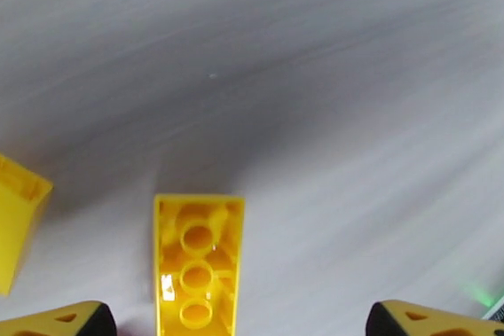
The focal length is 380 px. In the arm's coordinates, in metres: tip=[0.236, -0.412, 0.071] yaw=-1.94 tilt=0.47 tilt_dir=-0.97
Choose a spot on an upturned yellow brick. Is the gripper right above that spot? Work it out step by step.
Upturned yellow brick: at (198, 270)
Spot straight below the gripper: (203, 276)
Error right in the picture ≈ -0.002 m
Error up in the picture ≈ 0.002 m
Picture right, in the arm's axes = (cos(yaw), sin(yaw)) = (cos(-1.94), sin(-1.94)) = (-0.361, -0.933)
Picture up, in the arm's axes = (-sin(yaw), cos(yaw)) = (0.933, -0.361)
Move = error right * picture right + error up * picture up = -0.002 * (-0.361, -0.933) + 0.002 * (0.933, -0.361) = (0.003, 0.001) m
Goal = tip + move = (0.236, -0.412) + (0.003, 0.001) = (0.239, -0.411) m
Distance to move = sqrt(0.003^2 + 0.001^2) = 0.003 m
Lined up (within 0.02 m)? 0.003 < 0.02, so yes
